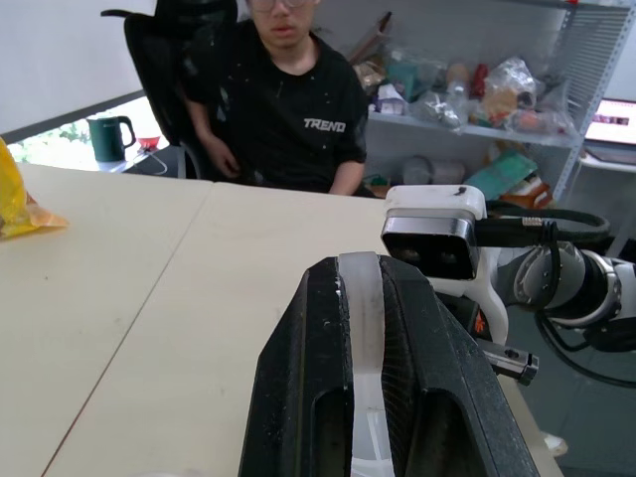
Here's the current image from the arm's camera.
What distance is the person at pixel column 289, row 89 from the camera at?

Around 959 millimetres

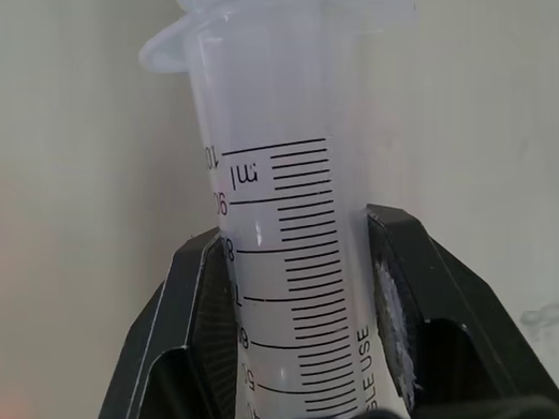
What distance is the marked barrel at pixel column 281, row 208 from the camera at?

Around 83 millimetres

